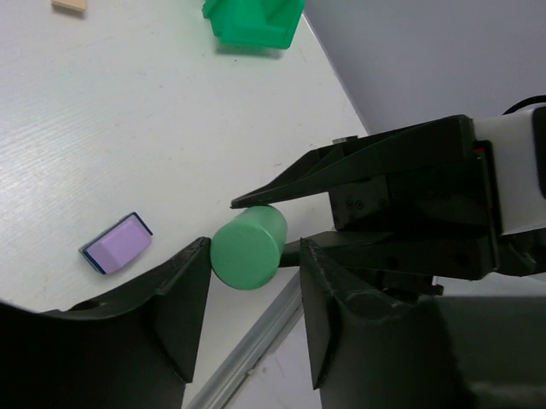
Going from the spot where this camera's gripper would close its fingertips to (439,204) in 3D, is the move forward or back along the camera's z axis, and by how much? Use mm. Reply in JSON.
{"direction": "forward", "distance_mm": 23}

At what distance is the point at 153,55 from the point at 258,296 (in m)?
0.335

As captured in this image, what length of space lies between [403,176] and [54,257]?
31.9 centimetres

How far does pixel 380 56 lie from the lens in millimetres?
606

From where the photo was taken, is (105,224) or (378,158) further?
(105,224)

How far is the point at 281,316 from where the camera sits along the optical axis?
0.468m

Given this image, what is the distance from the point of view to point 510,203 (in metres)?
0.161

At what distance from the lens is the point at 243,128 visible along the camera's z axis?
0.474 m

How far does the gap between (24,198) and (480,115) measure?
66.8 centimetres

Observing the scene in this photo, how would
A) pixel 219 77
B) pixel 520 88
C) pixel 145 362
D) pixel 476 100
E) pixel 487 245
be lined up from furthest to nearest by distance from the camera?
1. pixel 476 100
2. pixel 520 88
3. pixel 219 77
4. pixel 487 245
5. pixel 145 362

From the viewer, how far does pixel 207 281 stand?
0.142m

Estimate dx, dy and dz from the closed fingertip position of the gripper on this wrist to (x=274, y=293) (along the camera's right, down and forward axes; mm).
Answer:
(16, 103, 317)

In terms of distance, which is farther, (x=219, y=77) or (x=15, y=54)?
(x=219, y=77)

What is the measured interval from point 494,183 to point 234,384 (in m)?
0.374

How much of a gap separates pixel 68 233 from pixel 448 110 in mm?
619

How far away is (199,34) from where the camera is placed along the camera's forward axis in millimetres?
450

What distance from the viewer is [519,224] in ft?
0.526

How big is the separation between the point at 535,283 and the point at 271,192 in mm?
377

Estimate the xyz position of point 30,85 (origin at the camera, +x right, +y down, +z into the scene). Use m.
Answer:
(-0.233, -0.121, 0.327)

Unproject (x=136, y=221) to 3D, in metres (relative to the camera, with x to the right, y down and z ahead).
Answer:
(-0.124, 0.014, 0.320)

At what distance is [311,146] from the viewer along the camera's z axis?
0.550 meters

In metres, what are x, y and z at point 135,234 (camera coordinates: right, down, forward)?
(-0.119, 0.024, 0.302)

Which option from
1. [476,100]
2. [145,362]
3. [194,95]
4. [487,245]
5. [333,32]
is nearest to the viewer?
[145,362]

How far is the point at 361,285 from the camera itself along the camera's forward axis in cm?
9.1

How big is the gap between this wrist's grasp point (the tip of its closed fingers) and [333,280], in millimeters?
61

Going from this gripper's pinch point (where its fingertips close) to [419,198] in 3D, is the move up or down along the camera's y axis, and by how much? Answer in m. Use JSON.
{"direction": "up", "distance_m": 0.022}
